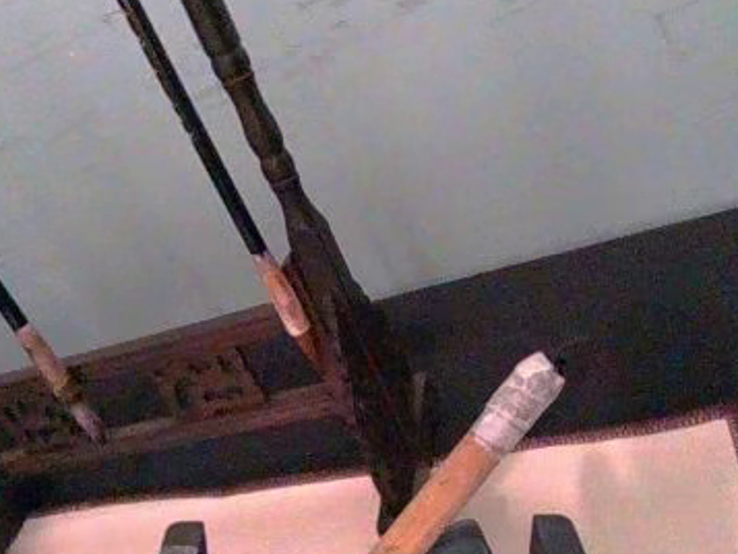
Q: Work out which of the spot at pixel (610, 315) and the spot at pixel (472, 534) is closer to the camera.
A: the spot at pixel (472, 534)
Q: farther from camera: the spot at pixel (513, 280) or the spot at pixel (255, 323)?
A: the spot at pixel (513, 280)
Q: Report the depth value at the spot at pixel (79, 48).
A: approximately 18.4 inches
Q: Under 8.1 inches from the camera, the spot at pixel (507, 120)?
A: no
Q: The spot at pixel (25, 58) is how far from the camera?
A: approximately 18.7 inches
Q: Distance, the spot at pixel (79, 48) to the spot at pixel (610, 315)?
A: approximately 13.1 inches
